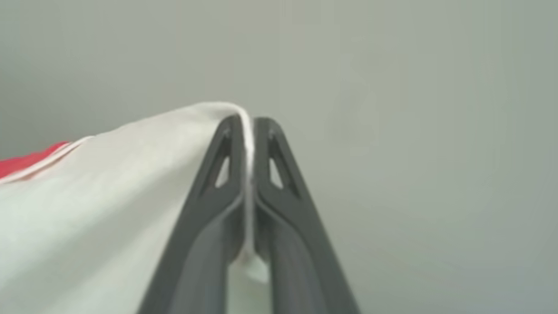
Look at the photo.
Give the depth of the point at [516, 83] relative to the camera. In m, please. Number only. 0.41
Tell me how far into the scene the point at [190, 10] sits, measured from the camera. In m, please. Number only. 0.43
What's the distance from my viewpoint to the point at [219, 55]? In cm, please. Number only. 45
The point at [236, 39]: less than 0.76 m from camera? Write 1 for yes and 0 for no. 1
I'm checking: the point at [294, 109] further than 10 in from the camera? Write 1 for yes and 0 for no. 1
